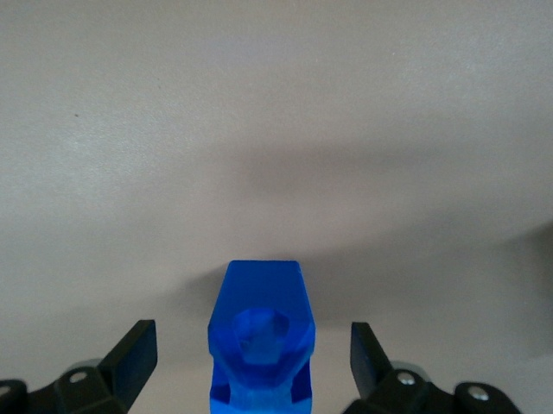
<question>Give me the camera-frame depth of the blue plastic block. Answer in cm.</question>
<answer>~14.2 centimetres.</answer>
